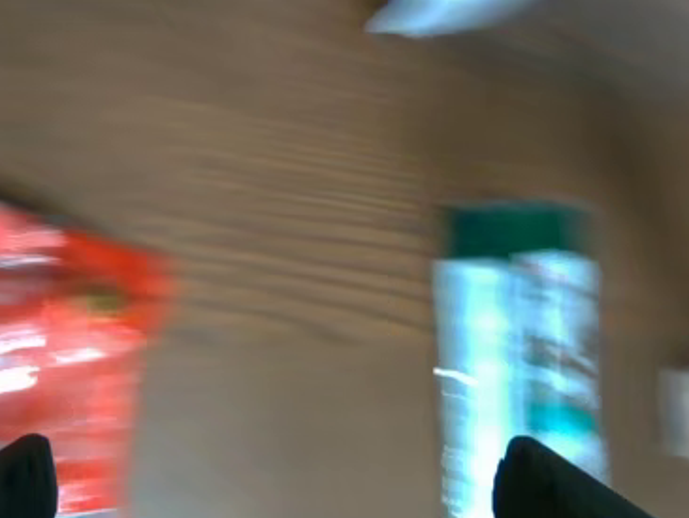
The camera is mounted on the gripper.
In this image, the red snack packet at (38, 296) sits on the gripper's left.
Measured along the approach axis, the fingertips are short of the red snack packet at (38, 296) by seventeen centimetres.
